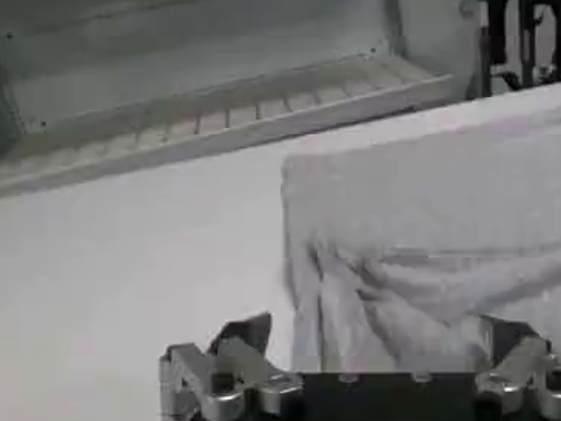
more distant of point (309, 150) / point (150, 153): point (150, 153)
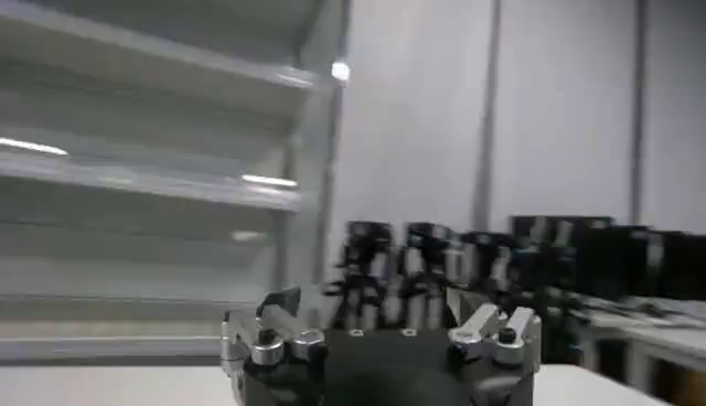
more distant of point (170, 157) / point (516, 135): point (516, 135)
